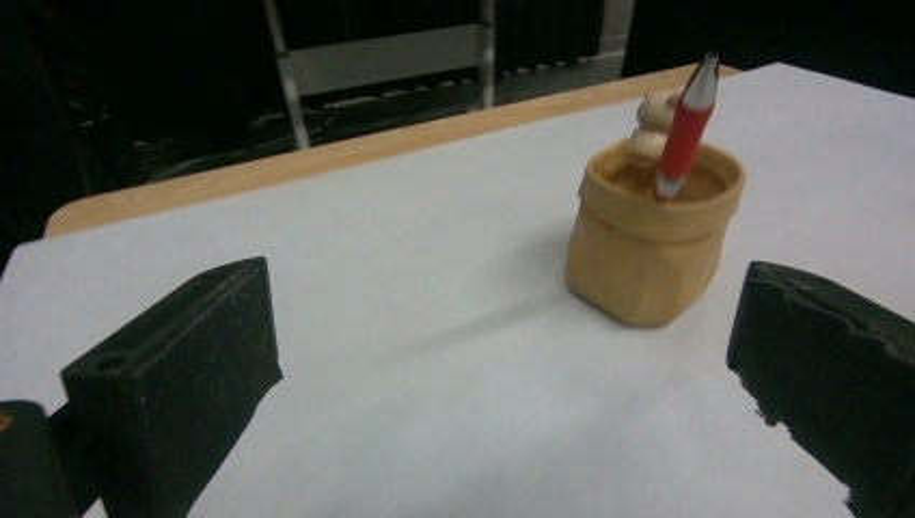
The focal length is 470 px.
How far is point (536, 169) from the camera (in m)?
0.394
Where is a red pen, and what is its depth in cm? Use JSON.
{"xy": [698, 100], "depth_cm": 15.7}
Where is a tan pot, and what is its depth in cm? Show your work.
Pixel: (646, 242)
Edges: (580, 208), (719, 250)
Apparent size = √((719 − 580)² + (250 − 208)²) = 145 px
Actual size ≈ 7.0 cm
Depth = focal length × actual size / apparent size = 470 × 7.0 / 145 = 22.7 cm
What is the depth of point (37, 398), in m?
0.229
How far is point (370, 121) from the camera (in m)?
2.054
